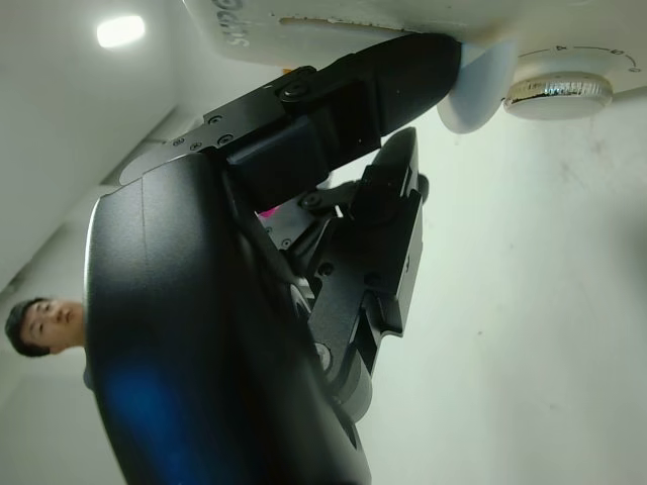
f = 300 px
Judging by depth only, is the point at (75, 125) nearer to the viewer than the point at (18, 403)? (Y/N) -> N
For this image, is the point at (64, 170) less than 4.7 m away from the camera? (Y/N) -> Y
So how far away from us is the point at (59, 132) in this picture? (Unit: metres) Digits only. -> 2.46
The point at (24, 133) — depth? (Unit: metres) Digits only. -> 2.27
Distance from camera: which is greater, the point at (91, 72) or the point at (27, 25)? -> point at (91, 72)
